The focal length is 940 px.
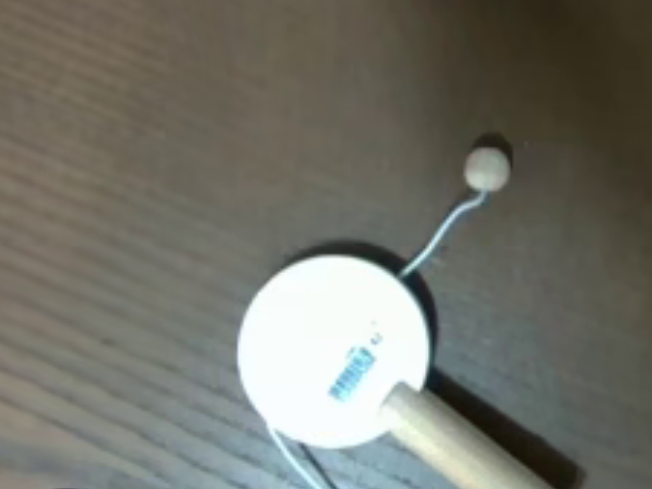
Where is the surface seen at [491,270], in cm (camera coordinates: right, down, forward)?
(4.5, 0.7, 25.6)

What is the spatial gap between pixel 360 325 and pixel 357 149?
48mm

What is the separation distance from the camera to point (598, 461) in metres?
0.252

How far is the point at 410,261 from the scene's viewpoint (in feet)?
0.848

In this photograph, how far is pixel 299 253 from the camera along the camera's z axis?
10.42 inches

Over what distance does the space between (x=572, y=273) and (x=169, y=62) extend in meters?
0.124

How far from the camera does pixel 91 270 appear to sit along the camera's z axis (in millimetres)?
275

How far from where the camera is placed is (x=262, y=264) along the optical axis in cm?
26.7

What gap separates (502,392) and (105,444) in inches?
4.27

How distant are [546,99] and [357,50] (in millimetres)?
53

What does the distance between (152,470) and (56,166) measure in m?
0.086

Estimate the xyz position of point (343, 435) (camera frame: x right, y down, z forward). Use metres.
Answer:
(0.006, 0.050, 0.256)

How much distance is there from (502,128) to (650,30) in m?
0.049

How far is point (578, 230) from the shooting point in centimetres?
25.1

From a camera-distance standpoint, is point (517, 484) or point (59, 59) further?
point (59, 59)

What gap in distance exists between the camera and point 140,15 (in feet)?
0.886

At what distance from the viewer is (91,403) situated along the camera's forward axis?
27.6 centimetres

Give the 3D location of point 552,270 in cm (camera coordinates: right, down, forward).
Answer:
(6.2, 0.7, 25.3)

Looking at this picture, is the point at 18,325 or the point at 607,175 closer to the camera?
the point at 607,175

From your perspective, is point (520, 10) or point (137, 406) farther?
point (137, 406)

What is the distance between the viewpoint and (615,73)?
24.8 cm
